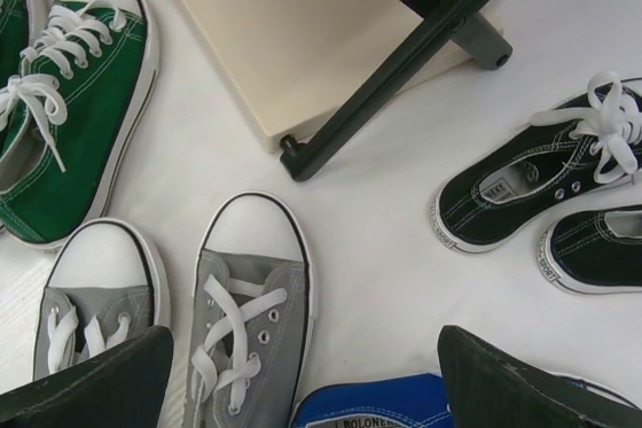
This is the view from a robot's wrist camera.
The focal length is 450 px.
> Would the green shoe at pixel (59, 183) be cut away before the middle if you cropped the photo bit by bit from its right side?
No
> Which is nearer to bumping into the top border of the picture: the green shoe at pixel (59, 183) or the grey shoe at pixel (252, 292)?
The green shoe
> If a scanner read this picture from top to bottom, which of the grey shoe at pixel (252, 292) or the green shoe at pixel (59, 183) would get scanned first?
The green shoe
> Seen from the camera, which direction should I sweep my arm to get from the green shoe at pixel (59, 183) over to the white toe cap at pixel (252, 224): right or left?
Right
